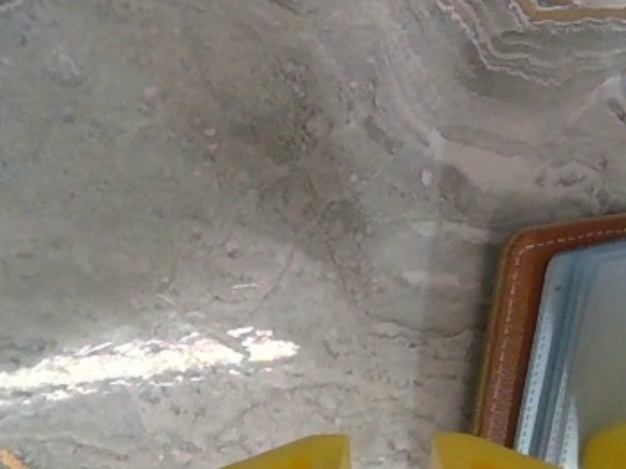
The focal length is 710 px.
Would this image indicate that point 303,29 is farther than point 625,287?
No

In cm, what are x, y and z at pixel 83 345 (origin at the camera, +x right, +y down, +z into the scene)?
(-3.5, 1.7, 11.5)

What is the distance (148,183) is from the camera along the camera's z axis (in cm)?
11.0

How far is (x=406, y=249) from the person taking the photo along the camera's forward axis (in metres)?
0.13

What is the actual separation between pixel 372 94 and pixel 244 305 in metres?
0.04

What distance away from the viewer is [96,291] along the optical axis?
112 mm

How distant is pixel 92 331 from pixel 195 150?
32 millimetres

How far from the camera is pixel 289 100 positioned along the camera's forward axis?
0.11m

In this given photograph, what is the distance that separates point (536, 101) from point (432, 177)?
1.04 inches

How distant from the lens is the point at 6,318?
0.11 m

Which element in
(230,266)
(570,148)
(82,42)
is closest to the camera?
(82,42)

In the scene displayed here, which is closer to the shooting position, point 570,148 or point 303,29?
point 303,29

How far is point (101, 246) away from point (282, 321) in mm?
34

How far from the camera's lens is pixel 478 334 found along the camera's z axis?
0.15 metres

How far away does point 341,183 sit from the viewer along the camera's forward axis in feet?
0.40

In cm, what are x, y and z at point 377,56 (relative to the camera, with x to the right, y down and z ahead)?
(1.1, -3.0, 11.7)

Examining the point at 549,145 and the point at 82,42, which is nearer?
the point at 82,42

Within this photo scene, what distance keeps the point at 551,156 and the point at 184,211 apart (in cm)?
7.4

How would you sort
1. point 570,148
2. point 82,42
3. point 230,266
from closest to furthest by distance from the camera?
point 82,42 → point 230,266 → point 570,148

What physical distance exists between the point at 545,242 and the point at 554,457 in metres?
0.05

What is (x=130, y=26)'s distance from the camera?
0.332 ft

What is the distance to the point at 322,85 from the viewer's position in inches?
4.53

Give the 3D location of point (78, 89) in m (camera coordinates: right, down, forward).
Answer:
(-0.033, -0.020, 0.101)
